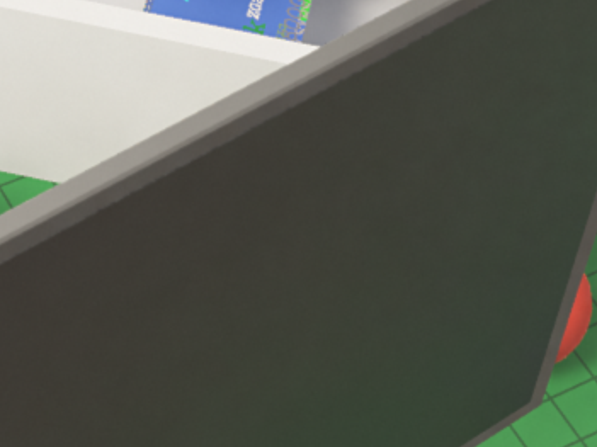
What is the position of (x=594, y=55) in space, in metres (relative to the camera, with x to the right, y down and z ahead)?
(0.097, -0.055, 0.740)

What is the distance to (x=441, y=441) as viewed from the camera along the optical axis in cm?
90.2

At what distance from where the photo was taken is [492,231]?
788 mm

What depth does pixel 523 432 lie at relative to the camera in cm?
103.3

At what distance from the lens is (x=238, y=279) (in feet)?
2.26

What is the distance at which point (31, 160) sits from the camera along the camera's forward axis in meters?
1.08

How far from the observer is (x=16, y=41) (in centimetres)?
101.7

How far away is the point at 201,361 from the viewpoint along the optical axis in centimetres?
71.3

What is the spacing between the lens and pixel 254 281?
69.7 cm

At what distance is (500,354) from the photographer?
877 mm
